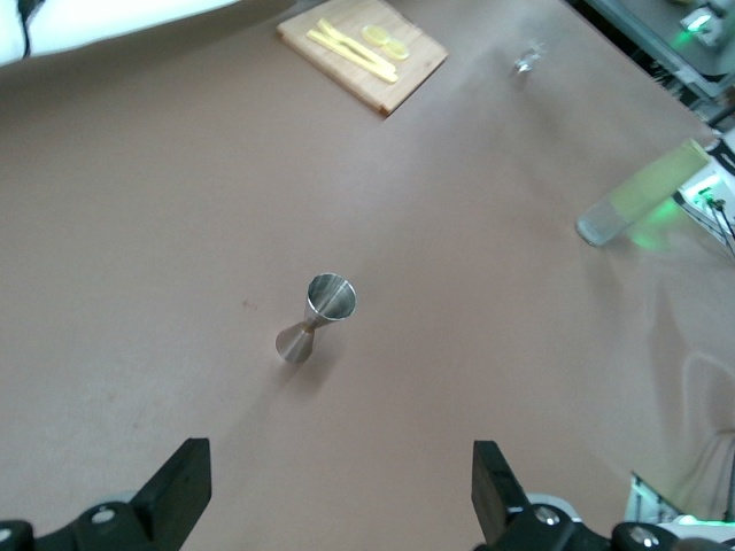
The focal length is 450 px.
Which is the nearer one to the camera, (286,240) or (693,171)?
(286,240)

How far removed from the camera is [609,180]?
3.410ft

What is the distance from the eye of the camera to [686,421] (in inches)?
27.87

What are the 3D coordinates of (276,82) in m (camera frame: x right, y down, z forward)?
(-0.151, -0.314, 0.701)

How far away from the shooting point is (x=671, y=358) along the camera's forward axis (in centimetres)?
77.9

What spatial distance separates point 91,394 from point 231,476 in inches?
5.58

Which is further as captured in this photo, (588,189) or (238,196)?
(588,189)

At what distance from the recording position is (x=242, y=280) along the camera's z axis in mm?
502

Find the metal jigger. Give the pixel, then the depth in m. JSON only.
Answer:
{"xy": [318, 318], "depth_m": 0.393}

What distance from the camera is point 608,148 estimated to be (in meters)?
1.13

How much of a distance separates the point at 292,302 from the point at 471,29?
988 mm

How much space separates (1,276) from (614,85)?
1638 millimetres

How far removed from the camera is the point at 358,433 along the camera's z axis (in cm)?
46.9

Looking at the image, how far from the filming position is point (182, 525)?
12.8 cm

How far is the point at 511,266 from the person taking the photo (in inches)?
28.40

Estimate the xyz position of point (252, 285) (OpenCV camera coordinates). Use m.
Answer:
(-0.135, 0.006, 0.504)

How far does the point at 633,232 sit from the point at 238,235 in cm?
84.7

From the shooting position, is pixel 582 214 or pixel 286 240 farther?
pixel 582 214
